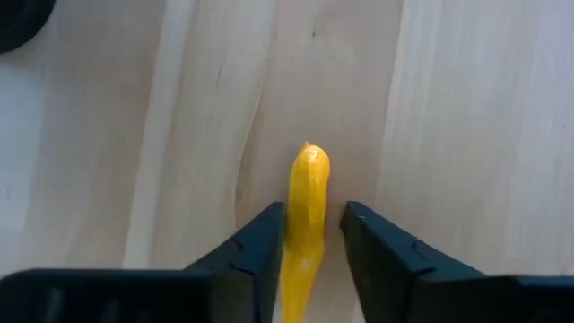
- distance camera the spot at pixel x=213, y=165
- 0.091 meters
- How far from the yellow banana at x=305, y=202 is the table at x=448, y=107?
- 0.054 meters
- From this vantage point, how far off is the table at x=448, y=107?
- 0.090 meters
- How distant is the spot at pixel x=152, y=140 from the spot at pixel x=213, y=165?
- 0.022 meters
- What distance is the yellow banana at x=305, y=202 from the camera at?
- 0.086 meters
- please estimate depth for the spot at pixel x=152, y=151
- 0.093 meters
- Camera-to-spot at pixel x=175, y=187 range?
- 0.092 meters
